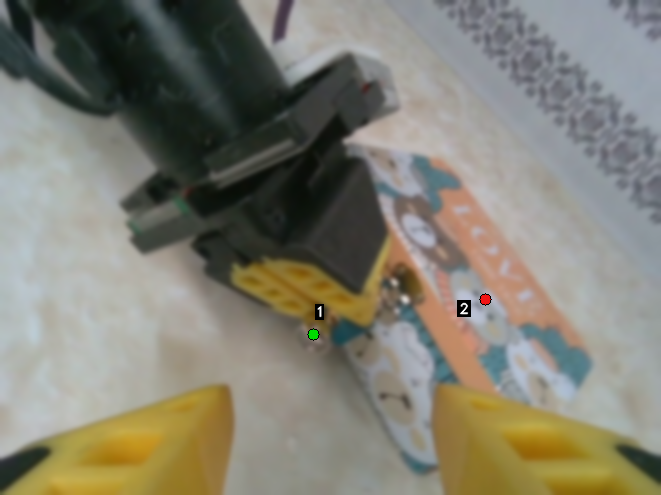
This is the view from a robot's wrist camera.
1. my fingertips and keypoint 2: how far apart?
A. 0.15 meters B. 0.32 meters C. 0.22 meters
A. 0.15 meters
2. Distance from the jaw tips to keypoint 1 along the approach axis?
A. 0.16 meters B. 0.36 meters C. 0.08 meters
C. 0.08 meters
